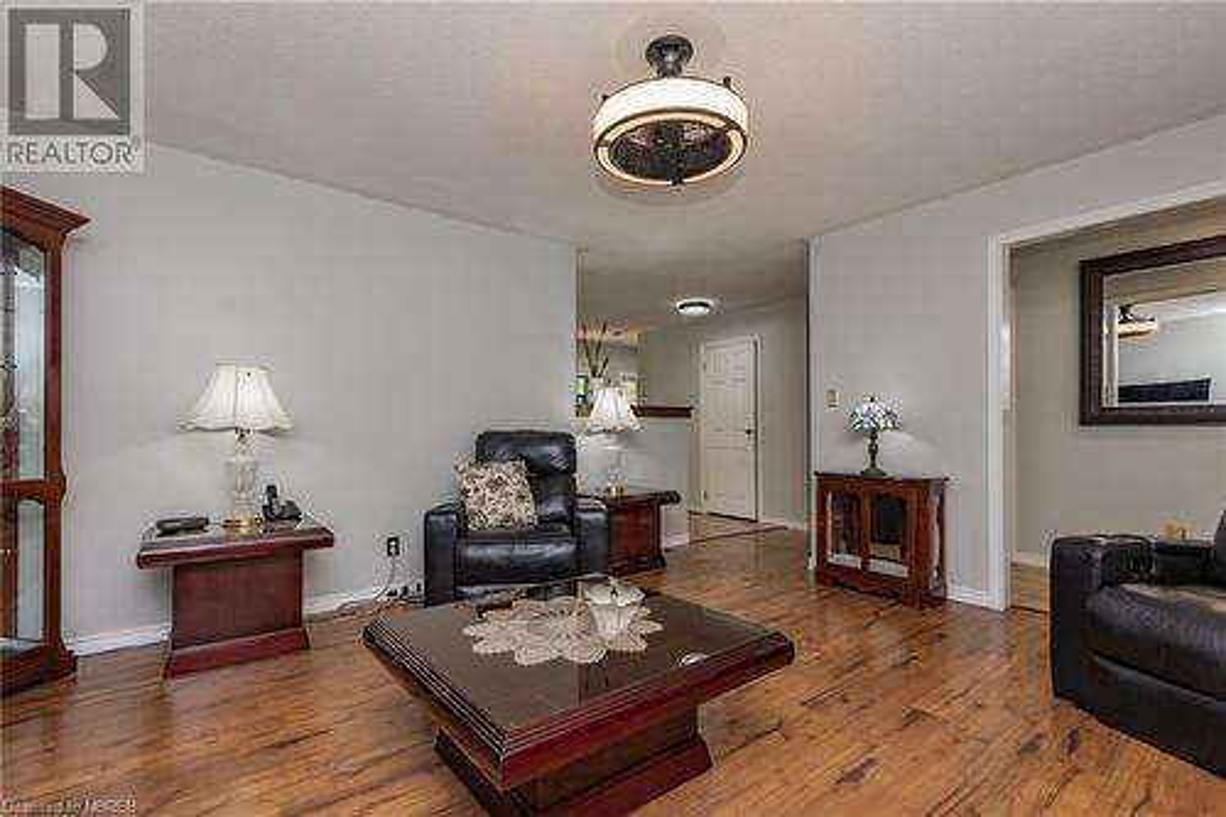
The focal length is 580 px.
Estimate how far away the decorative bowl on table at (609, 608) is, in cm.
203.5
